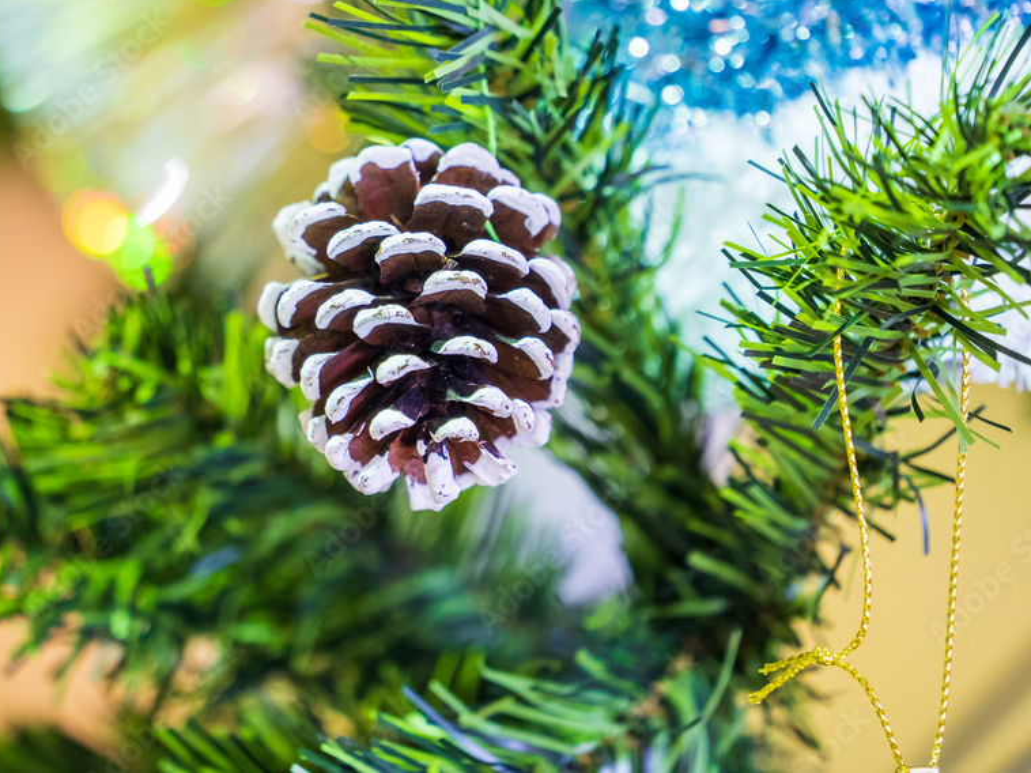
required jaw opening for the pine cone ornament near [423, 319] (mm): 40
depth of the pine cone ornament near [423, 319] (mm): 127
